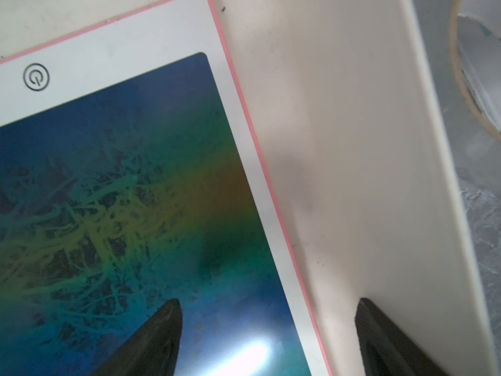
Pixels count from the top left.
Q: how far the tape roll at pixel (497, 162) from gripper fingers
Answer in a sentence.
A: Distance from the claw tips to the tape roll at pixel (497, 162) is estimated at 0.106 metres.
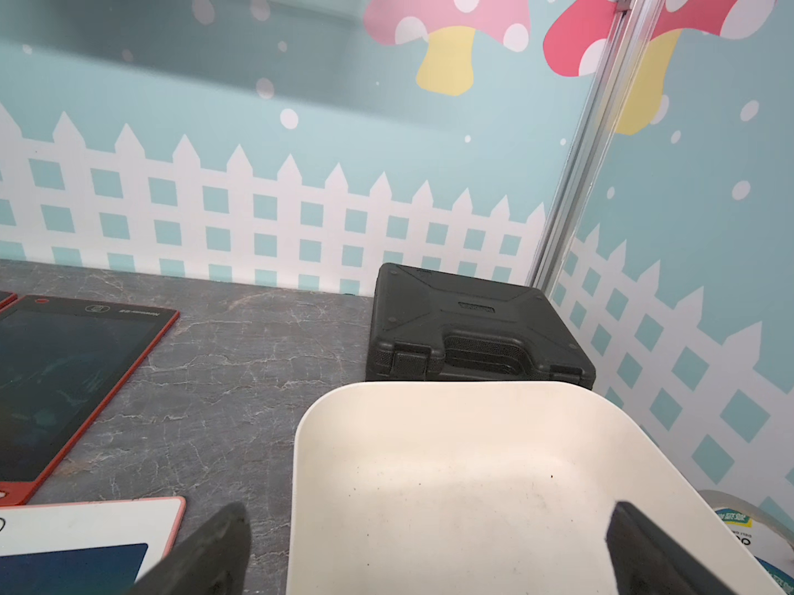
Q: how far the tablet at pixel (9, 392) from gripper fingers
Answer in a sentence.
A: Distance from the claw tips to the tablet at pixel (9, 392) is estimated at 0.379 metres.
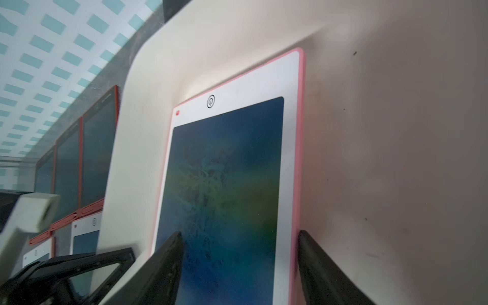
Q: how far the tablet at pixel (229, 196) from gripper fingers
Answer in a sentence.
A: Distance from the claw tips to the tablet at pixel (229, 196) is estimated at 0.037 metres.
